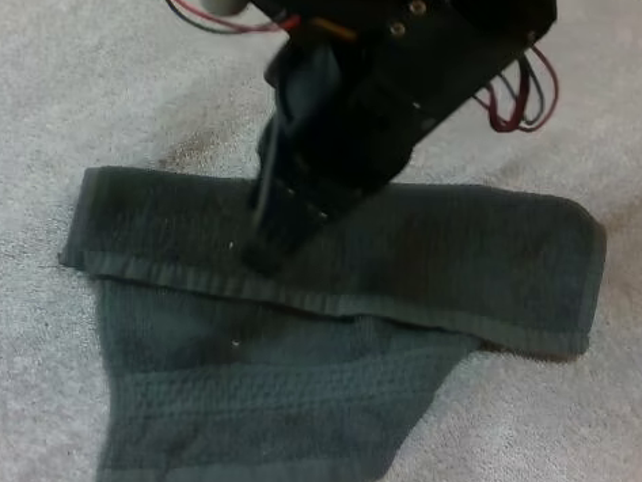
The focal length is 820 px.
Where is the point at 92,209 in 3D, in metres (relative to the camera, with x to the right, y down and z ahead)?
(-0.124, -0.017, 0.459)

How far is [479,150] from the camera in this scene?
1.760 ft

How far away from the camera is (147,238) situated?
453mm

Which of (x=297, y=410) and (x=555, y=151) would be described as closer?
(x=297, y=410)

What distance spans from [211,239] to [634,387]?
0.247 meters

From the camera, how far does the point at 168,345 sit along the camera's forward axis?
0.419m

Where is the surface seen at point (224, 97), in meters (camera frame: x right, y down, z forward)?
(-0.060, -0.090, 0.529)

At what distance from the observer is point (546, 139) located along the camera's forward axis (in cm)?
55.5

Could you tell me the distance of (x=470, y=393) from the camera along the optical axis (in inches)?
16.94

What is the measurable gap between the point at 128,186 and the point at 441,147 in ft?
0.648

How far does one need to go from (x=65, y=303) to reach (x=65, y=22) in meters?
0.211

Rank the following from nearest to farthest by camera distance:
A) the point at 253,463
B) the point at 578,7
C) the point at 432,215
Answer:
the point at 253,463, the point at 432,215, the point at 578,7

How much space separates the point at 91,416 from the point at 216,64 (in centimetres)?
25.1

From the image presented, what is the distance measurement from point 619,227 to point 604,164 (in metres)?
0.052

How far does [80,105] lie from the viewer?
50.7cm

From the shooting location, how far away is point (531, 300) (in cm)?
46.9

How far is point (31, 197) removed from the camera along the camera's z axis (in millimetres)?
462

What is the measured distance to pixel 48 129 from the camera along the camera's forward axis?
19.34 inches

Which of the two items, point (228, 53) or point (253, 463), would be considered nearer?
point (253, 463)

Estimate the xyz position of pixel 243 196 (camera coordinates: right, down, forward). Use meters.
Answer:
(-0.044, -0.026, 0.479)

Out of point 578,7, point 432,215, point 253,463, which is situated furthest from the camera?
point 578,7

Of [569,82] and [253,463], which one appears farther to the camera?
[569,82]

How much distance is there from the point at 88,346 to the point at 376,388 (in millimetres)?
146
